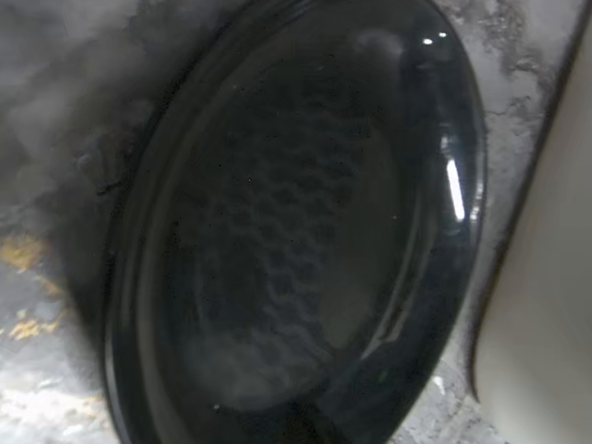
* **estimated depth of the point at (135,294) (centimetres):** 11.6
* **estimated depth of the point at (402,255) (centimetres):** 20.0
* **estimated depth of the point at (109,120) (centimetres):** 11.0
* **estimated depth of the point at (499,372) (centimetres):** 26.9
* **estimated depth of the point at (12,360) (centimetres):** 10.8
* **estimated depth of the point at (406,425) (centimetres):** 25.4
